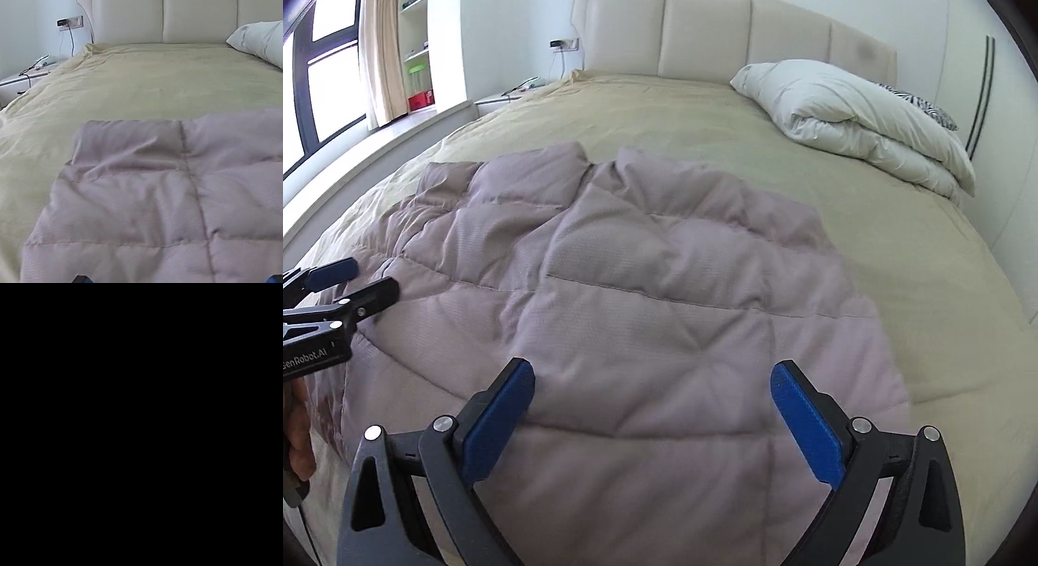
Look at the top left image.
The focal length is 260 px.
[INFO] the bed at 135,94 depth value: 24.4 inches
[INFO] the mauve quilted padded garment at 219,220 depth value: 5.7 inches
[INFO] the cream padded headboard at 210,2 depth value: 54.9 inches
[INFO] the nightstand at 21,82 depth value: 58.6 inches
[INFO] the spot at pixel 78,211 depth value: 6.7 inches
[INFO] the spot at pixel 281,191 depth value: 6.0 inches
